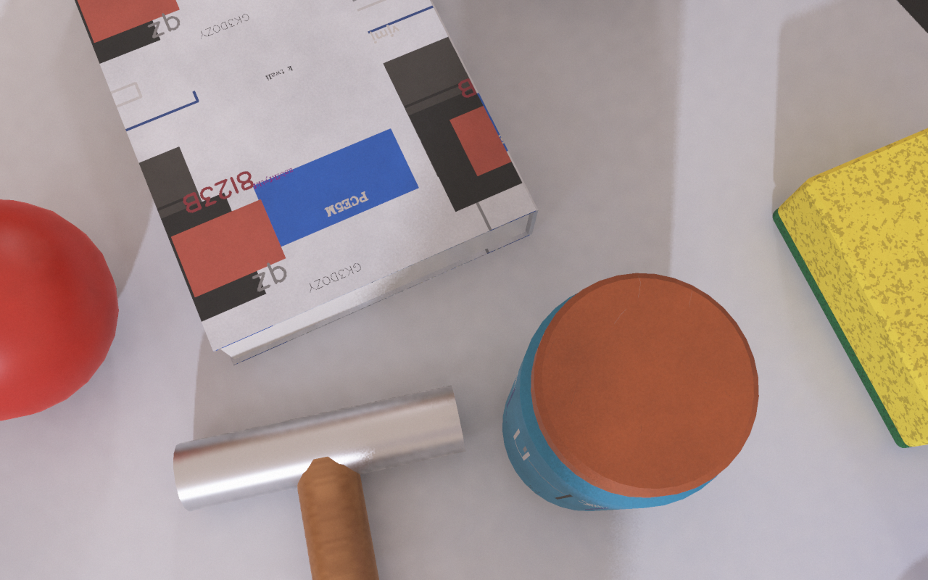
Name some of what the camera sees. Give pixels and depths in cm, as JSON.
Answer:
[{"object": "jar", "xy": [631, 396], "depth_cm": 23.7}]

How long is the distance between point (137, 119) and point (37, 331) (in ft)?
0.338

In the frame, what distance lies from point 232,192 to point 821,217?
0.235 metres

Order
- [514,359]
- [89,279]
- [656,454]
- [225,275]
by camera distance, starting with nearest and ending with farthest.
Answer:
[656,454], [89,279], [225,275], [514,359]

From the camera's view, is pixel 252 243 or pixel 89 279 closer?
pixel 89 279

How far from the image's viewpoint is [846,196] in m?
0.348

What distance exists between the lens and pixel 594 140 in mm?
398

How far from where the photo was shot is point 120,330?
37.5 centimetres

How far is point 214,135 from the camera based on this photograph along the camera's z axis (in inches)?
14.27

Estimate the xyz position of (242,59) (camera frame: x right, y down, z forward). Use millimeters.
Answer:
(-93, -97, 371)

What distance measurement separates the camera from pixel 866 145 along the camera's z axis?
398 millimetres

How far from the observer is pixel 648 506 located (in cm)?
24.9

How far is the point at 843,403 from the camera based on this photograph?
36.9 centimetres

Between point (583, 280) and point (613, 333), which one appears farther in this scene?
point (583, 280)

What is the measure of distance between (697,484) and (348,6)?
252 millimetres

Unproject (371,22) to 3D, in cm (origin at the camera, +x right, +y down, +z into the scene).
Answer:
(-3.9, -11.4, 37.6)

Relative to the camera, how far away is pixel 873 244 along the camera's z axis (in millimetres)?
343

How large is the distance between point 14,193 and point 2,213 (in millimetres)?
80
